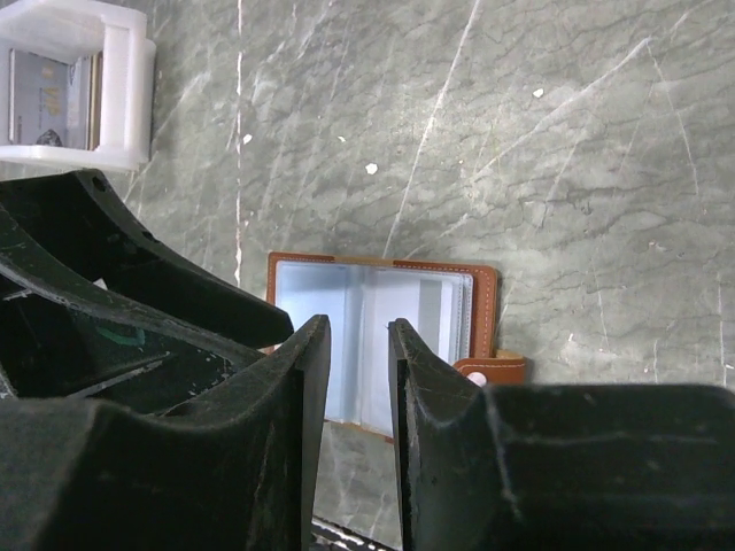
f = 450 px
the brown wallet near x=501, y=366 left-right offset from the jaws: Right by 0.060 m
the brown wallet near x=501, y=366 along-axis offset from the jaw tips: 0.015 m
